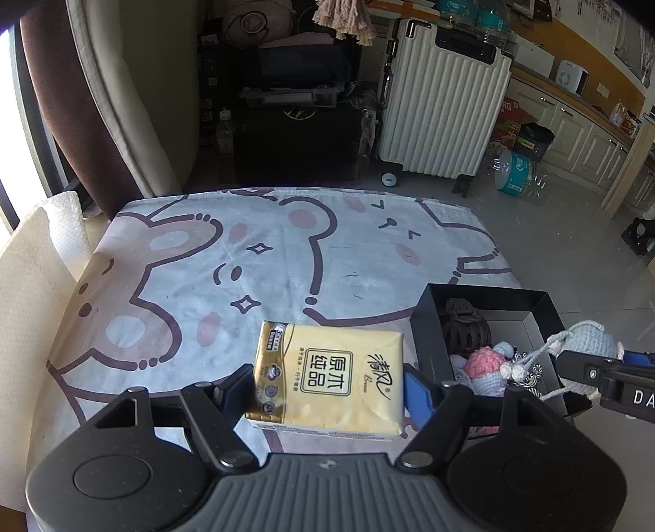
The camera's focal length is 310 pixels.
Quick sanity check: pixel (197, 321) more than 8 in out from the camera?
yes
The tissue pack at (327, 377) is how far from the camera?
roughly 5.0 in
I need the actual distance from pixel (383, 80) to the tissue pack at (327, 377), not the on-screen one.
roughly 36.2 in
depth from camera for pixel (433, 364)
roughly 11.7 in
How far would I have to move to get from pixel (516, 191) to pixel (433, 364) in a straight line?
roughly 40.2 in
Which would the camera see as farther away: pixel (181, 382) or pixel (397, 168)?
pixel (397, 168)
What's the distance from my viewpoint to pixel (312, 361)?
roughly 5.1 in
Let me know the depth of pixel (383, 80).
roughly 28.4 in
